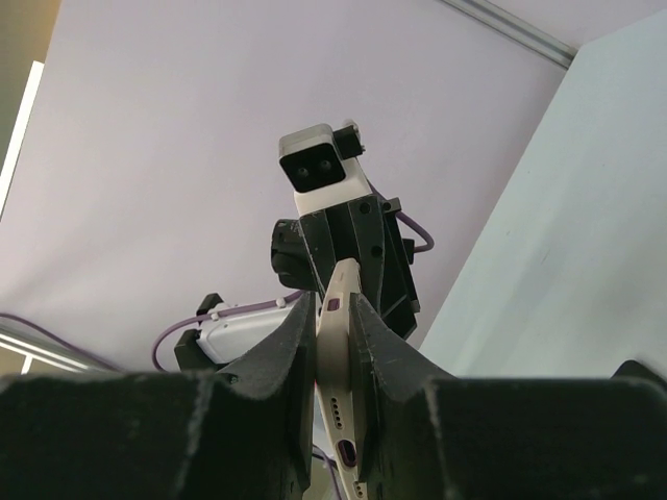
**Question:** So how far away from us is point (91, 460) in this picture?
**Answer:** That's 3 centimetres.

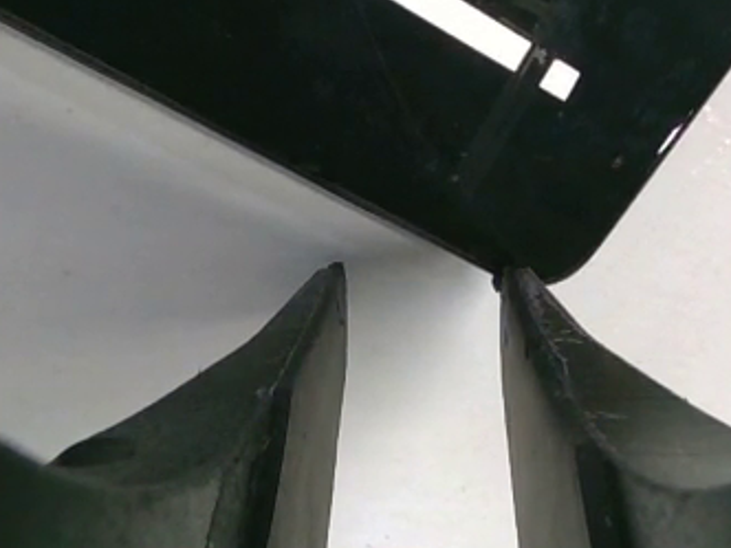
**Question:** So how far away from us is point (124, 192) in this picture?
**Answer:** That's 13 centimetres.

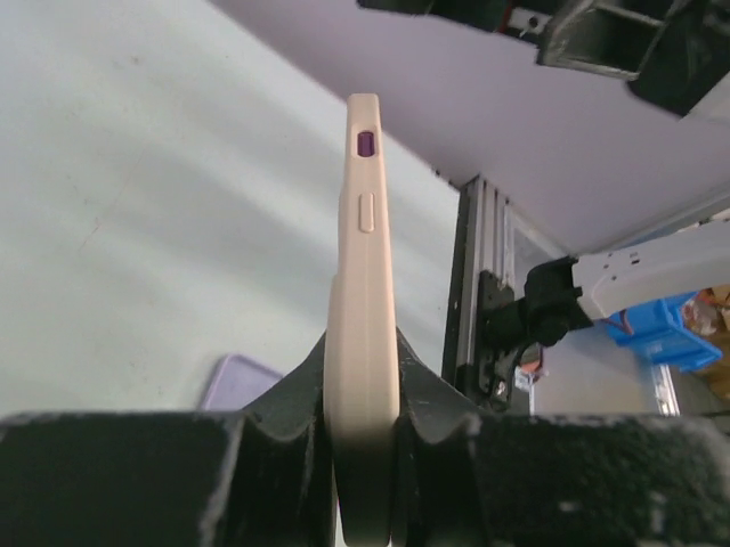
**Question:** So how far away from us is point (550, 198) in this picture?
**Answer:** That's 82 centimetres.

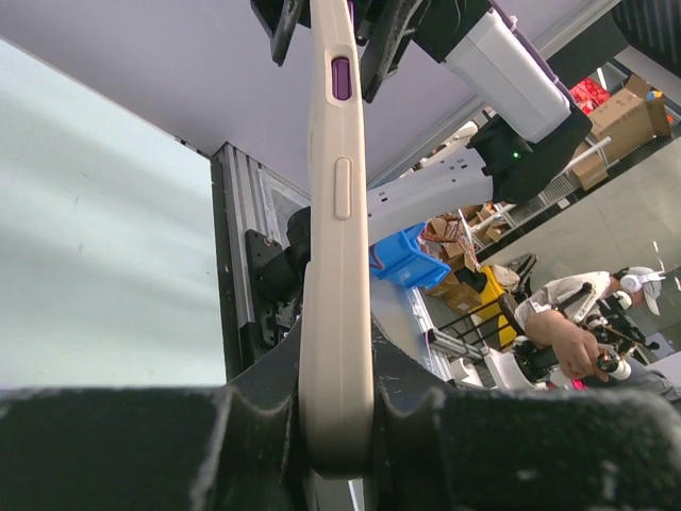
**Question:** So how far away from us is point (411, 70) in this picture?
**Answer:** That's 75 centimetres.

